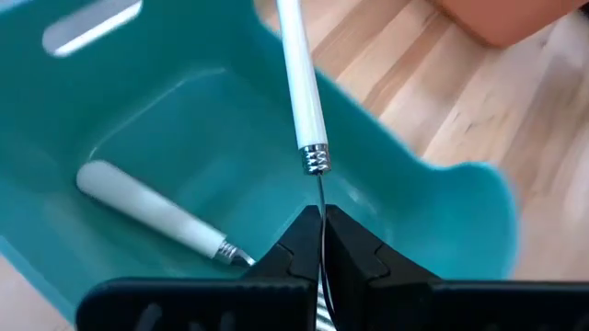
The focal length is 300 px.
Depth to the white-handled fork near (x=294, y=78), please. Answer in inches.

3.9in

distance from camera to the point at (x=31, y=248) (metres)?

0.091m

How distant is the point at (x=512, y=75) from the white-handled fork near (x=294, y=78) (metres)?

0.272m

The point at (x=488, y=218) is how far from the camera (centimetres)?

13.2cm

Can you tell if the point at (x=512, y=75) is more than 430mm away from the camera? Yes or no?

No

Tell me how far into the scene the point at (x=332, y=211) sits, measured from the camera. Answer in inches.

3.9in

